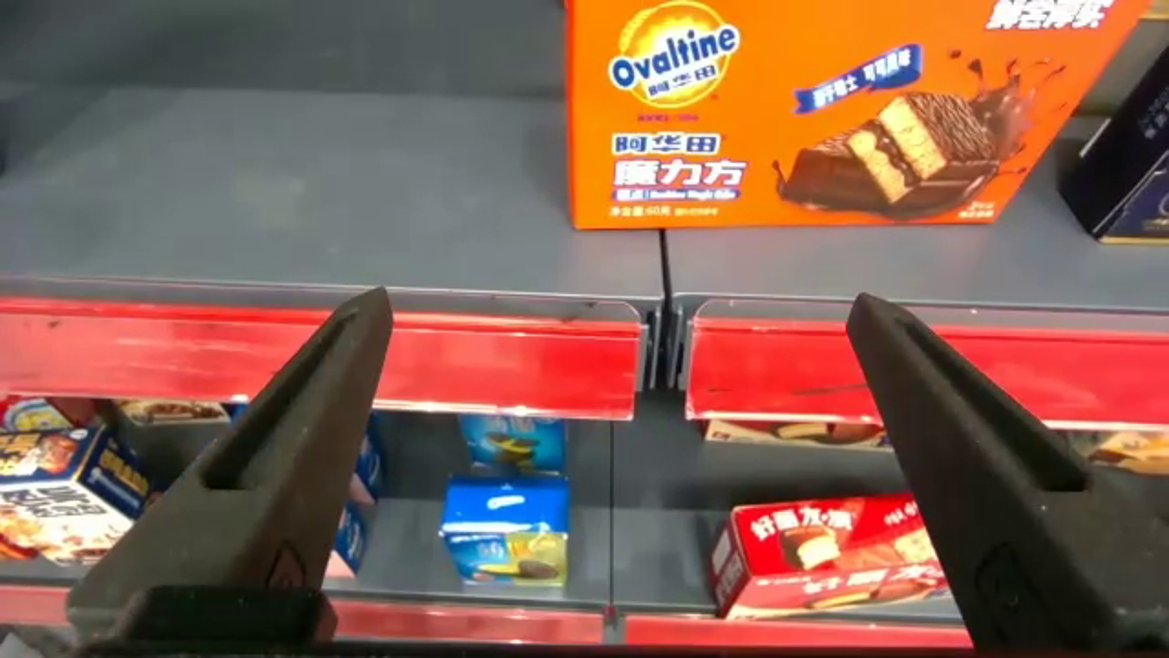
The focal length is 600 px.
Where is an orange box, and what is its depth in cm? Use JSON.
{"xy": [773, 112], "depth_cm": 22.6}
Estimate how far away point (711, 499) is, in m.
0.609
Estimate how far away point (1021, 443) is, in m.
0.084
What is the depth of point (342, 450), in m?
0.096
